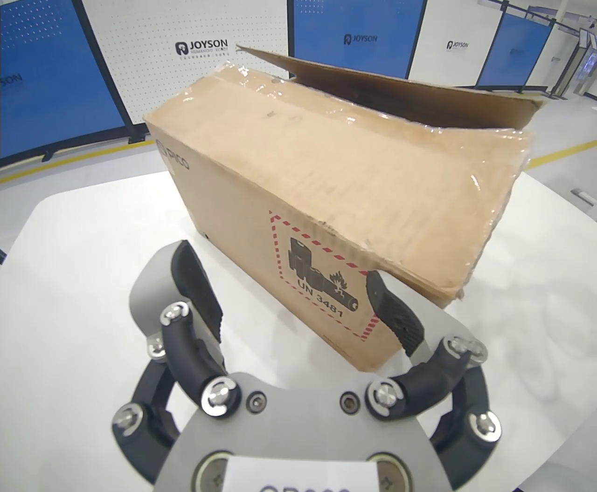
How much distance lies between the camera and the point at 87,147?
5.961ft

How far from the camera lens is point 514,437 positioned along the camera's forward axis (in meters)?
0.18

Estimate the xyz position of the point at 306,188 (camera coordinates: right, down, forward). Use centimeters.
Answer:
(0.1, -3.5, 13.5)

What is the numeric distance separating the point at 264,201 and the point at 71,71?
2453mm

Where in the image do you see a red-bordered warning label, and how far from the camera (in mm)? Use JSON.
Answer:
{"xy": [322, 289], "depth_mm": 167}

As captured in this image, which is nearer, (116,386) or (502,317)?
(116,386)

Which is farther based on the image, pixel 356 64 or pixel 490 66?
pixel 490 66

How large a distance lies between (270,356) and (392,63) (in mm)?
3103

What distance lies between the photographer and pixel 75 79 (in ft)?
4.84

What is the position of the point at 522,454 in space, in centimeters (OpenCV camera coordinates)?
(19.6, 18.9, 17.0)

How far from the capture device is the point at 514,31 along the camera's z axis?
2.45m

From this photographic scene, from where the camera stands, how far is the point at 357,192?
0.13 m

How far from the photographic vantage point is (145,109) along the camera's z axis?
180.8 cm

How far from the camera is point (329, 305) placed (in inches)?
6.97

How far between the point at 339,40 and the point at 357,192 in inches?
104.54

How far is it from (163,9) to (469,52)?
3311 mm

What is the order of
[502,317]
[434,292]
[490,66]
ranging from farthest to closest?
[490,66] → [502,317] → [434,292]

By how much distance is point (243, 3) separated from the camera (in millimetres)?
1561
